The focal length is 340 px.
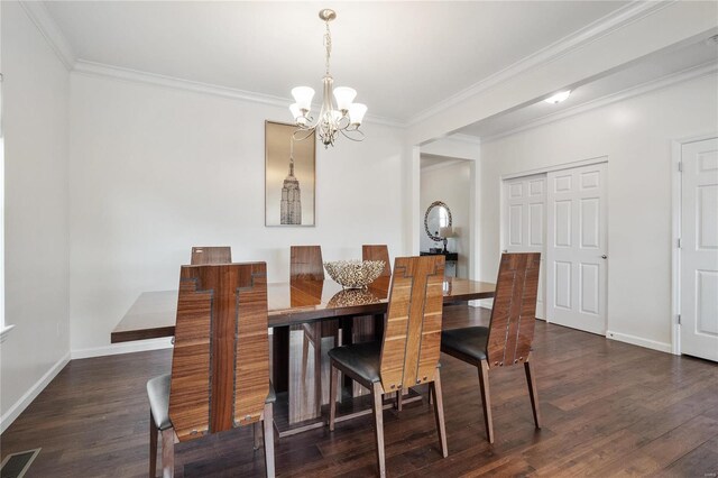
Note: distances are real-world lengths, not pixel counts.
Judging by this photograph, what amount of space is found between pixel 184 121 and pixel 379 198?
7.67ft

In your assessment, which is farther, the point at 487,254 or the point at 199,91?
the point at 487,254

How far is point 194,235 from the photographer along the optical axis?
344 cm

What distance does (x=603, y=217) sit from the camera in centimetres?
379

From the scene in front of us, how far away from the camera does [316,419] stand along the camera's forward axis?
2.03 meters

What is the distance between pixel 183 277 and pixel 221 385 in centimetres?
43

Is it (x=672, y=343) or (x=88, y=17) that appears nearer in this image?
(x=88, y=17)

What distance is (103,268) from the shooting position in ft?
10.2

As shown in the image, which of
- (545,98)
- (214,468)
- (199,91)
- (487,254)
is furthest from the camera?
(487,254)

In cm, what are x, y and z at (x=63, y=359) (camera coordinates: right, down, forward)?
(-244, 99, 282)

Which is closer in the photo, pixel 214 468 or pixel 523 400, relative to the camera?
pixel 214 468

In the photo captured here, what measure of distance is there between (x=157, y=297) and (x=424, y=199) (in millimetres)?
5415

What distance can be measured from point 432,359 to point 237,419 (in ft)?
3.03

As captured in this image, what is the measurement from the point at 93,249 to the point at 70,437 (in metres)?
1.74

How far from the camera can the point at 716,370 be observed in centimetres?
277

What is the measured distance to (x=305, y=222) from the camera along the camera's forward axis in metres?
3.94

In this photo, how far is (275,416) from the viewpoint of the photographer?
207 cm

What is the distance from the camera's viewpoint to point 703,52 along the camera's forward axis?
2.71 meters

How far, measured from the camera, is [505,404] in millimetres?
2246

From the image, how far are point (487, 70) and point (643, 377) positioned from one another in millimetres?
2830

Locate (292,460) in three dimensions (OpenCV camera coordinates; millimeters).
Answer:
(-329, 1092, 1688)

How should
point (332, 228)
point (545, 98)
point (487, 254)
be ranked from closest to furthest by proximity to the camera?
1. point (545, 98)
2. point (332, 228)
3. point (487, 254)

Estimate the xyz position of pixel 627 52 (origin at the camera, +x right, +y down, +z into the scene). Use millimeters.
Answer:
(1780, -1238, 2270)
